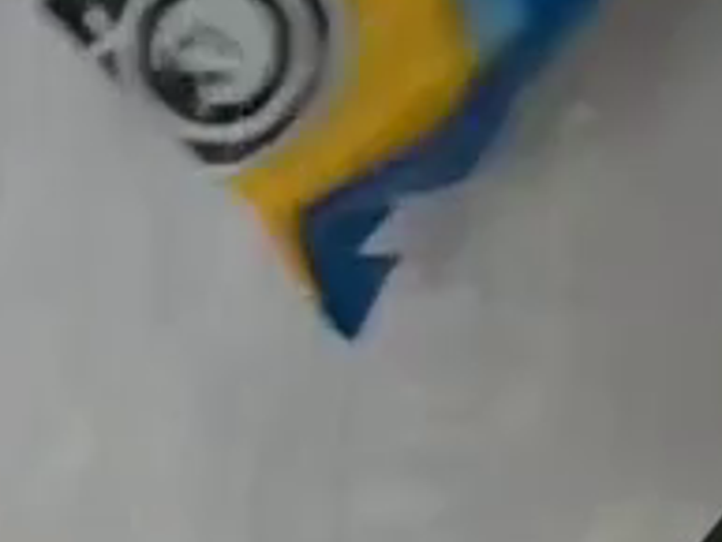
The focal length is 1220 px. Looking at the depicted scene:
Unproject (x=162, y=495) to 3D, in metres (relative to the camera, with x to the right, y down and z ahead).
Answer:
(-0.023, 0.027, 0.152)

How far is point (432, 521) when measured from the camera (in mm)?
144

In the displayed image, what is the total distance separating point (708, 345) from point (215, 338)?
0.186 ft

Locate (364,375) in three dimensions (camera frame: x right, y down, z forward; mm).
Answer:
(1, 12, 144)

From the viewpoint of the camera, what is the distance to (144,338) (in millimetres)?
150

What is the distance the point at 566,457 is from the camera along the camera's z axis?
139 millimetres

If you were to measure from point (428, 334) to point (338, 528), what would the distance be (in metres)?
0.026

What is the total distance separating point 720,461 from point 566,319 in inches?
0.95

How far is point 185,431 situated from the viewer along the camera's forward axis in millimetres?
150

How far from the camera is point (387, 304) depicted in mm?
142

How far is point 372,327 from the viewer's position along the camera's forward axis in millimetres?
143

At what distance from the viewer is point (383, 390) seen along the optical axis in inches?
5.65

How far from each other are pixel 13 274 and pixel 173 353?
2.0 cm

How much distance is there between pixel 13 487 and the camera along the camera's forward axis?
0.157 meters

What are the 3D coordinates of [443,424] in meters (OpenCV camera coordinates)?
(0.010, 0.018, 0.142)

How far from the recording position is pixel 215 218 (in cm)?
14.5
